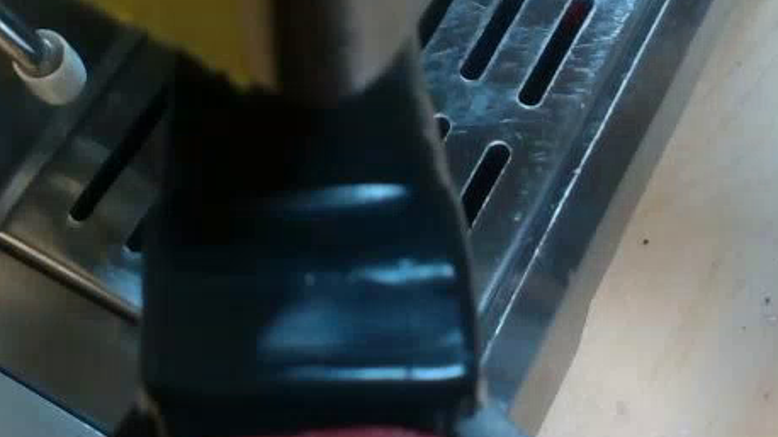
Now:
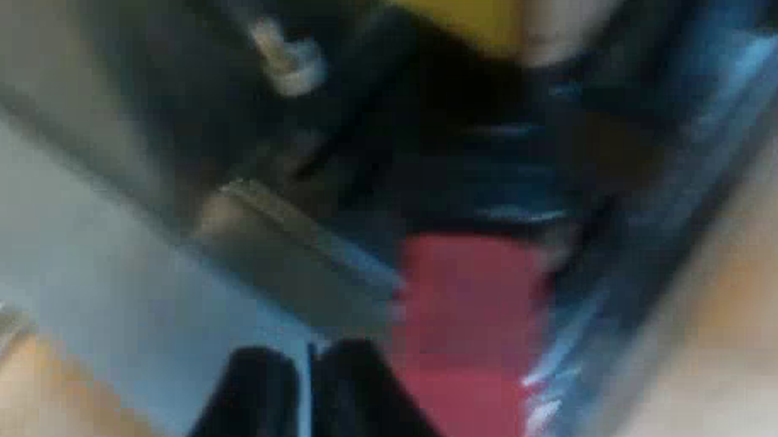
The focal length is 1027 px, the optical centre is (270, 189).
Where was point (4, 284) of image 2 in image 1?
out of view
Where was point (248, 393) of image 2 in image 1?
on the gripper
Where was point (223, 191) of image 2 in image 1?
out of view
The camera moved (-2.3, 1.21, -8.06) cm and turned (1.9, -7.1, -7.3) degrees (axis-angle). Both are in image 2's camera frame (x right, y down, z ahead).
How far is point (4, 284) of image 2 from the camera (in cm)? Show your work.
Match in image 1: out of view, so can't triangulate
Depth by eye: about 32.2 cm
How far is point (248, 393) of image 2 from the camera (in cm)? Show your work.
Match in image 1: it moves with the camera, so can't triangulate
Depth by eye: about 10.1 cm
